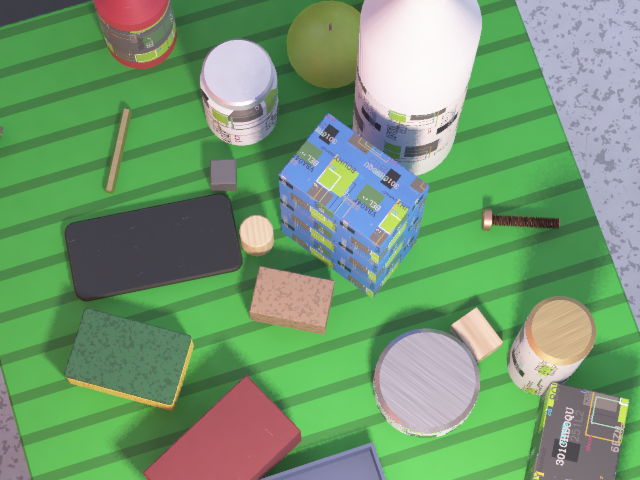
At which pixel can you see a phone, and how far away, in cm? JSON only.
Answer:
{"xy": [153, 247], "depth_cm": 141.7}

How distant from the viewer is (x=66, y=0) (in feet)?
7.042

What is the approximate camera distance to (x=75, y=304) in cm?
141.2

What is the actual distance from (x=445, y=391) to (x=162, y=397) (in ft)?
0.740

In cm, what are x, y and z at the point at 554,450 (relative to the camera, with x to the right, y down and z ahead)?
(18.1, 16.2, 131.3)

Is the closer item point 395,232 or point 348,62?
point 395,232

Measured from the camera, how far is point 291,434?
132.9 cm

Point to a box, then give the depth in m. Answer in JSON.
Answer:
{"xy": [291, 300], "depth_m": 1.381}

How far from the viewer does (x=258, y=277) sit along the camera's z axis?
1386 millimetres

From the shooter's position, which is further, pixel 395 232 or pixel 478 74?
pixel 478 74

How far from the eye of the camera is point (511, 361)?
1368 mm

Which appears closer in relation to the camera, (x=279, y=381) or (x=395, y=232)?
(x=395, y=232)

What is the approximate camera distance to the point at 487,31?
1.479m

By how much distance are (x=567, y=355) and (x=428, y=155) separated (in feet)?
0.737

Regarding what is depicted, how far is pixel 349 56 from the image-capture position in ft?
4.624

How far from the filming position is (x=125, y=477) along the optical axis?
1.375 meters

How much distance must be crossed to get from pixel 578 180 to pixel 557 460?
10.21 inches

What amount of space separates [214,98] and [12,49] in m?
0.220

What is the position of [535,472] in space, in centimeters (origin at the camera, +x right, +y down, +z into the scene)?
(16.5, 17.8, 130.8)
